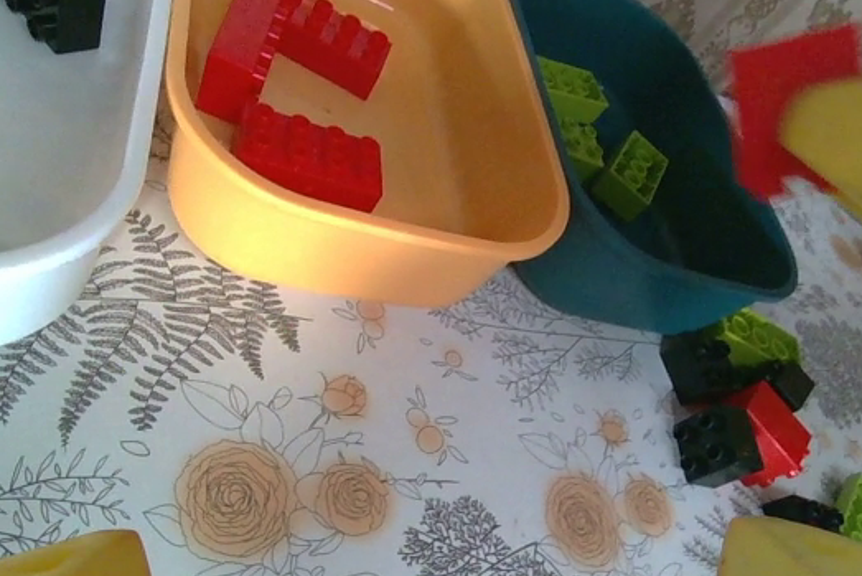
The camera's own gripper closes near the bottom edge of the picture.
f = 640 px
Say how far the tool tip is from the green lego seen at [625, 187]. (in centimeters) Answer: 33.7cm
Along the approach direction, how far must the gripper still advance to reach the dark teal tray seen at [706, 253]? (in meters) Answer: 0.304m
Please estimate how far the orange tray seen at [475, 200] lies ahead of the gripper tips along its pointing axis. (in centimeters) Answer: 24.6cm
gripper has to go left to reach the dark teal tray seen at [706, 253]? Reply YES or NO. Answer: NO
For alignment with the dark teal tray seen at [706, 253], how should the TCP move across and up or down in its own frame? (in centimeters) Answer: Right: 17.3cm, down: 6.3cm
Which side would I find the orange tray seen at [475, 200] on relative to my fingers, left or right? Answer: Right
